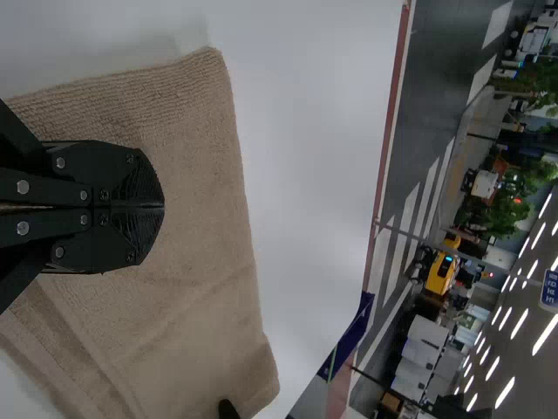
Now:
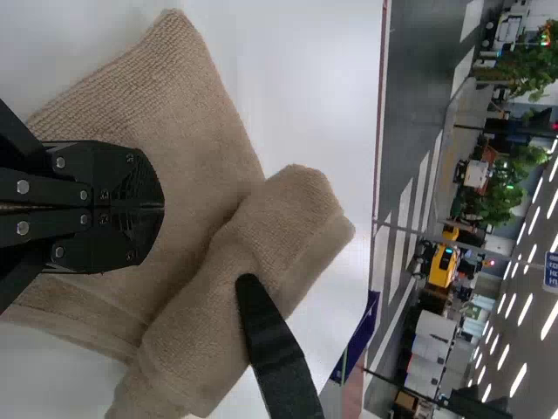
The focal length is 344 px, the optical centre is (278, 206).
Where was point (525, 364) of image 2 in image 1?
[513, 378]
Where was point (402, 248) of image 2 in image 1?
[402, 252]
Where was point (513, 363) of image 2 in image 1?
[502, 375]
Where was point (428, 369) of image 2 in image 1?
[416, 373]
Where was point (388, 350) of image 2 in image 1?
[378, 351]
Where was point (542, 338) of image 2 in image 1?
[533, 353]
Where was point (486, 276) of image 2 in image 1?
[483, 287]
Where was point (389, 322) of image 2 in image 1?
[381, 324]
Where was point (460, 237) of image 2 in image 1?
[462, 247]
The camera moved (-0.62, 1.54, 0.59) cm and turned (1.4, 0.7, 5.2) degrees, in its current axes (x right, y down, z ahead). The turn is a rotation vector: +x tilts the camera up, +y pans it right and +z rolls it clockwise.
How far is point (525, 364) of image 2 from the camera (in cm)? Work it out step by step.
Match in image 1: (513, 378)
Lens distortion: small
With the camera's turn undone = (513, 378) rotated by (-1.4, -0.7, -5.2) degrees = (525, 365)
Disparity in y = 365 − 364 = 1 px, too small to triangulate
Depth ≈ 640.4 cm
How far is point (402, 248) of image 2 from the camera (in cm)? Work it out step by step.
Match in image 1: (402, 252)
Lens distortion: small
With the camera's turn undone = (402, 252) rotated by (-1.4, -0.7, -5.2) degrees = (402, 249)
Disparity in y = 249 − 248 = 1 px, too small to triangulate
Depth ≈ 563.3 cm
